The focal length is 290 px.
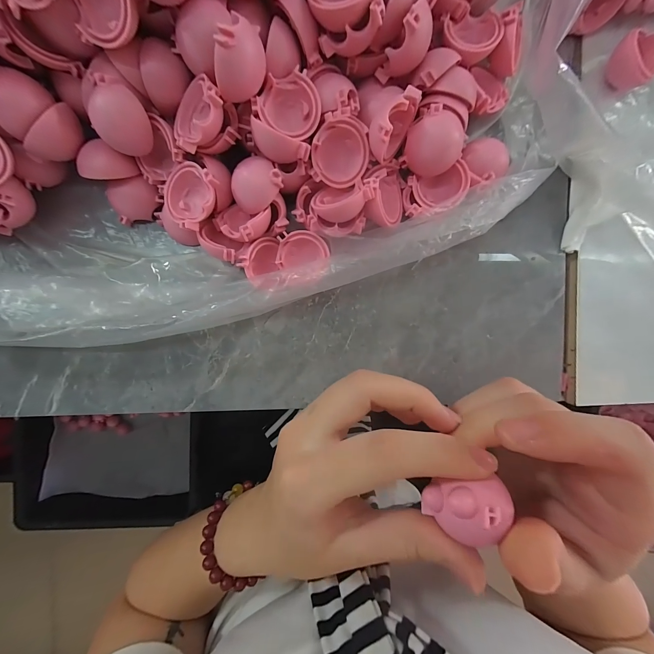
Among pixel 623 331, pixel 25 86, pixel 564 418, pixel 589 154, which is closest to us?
pixel 564 418

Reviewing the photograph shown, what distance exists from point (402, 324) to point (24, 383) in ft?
0.763

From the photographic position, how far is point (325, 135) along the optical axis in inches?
5.71

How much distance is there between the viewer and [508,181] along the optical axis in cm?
15.9

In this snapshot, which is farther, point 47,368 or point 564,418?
point 47,368

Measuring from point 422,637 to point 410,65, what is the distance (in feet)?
0.961

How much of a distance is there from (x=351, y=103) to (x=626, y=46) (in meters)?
0.164

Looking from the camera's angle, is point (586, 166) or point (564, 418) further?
point (586, 166)

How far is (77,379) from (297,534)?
159mm

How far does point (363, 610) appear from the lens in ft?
0.536

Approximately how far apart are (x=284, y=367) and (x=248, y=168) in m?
0.112

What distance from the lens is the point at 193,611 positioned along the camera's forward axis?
232 mm

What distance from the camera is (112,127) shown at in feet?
0.458

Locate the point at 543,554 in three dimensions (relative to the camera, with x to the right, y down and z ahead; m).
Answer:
(0.069, 0.072, 0.093)

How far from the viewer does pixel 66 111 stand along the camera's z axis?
14.3 centimetres

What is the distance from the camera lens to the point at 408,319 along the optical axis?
188 millimetres

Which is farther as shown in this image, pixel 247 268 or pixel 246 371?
pixel 246 371

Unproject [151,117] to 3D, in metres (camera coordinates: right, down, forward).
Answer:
(-0.085, -0.101, 0.141)

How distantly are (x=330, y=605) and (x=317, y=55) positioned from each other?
0.993 feet

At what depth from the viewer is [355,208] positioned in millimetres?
148

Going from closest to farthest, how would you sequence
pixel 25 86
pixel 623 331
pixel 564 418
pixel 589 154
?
pixel 564 418 < pixel 25 86 < pixel 589 154 < pixel 623 331

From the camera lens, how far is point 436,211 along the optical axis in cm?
15.8

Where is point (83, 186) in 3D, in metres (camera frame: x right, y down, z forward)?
(-0.141, -0.081, 0.170)
